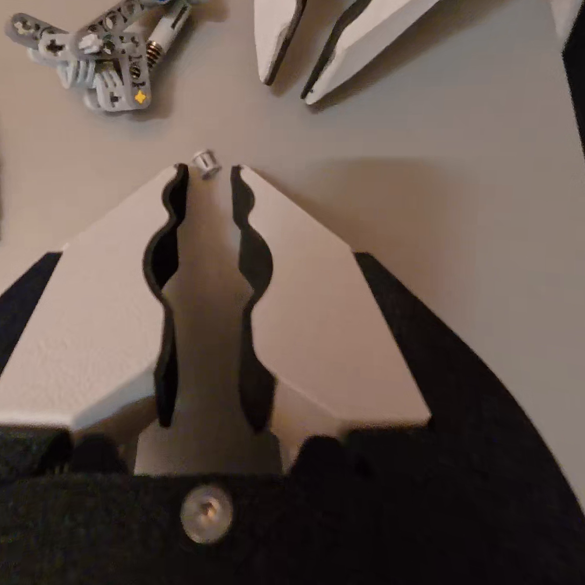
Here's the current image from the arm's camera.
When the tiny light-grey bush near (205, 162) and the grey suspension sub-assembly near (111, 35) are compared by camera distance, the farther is the tiny light-grey bush.
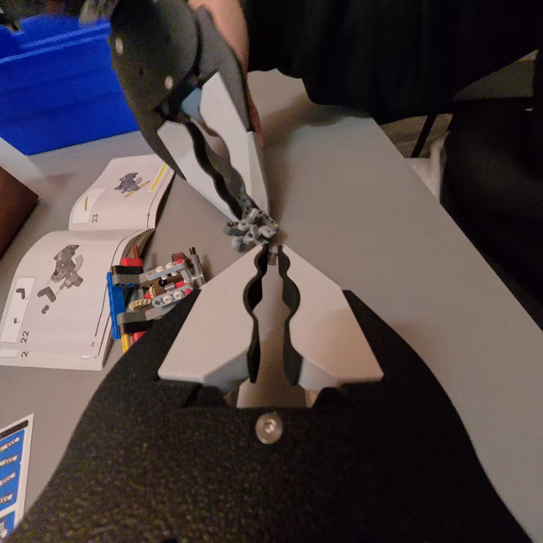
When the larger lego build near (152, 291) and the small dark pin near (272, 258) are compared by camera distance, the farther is the larger lego build.
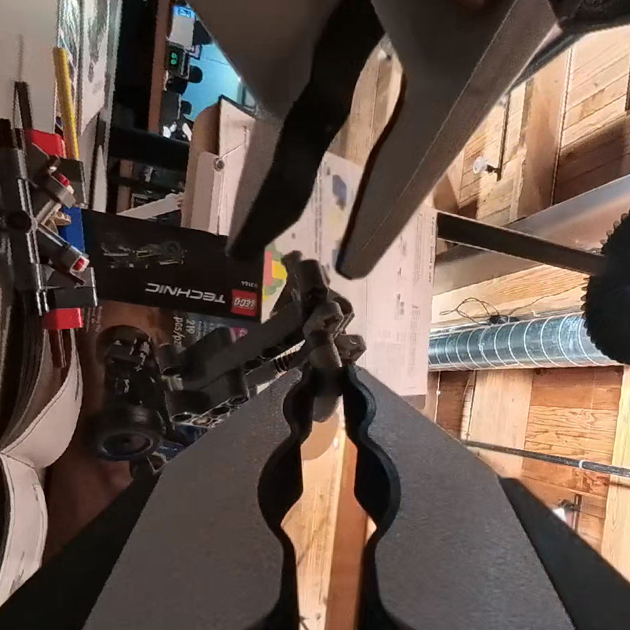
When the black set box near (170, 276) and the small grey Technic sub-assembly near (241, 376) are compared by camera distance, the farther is the black set box.
